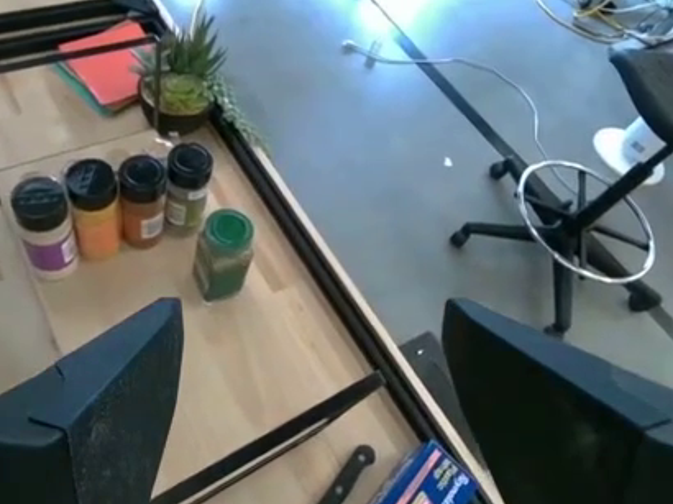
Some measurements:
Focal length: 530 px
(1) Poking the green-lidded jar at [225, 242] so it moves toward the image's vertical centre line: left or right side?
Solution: left
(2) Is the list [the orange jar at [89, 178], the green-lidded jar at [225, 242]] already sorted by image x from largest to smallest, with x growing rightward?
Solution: no
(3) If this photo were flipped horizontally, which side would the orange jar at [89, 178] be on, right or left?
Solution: right
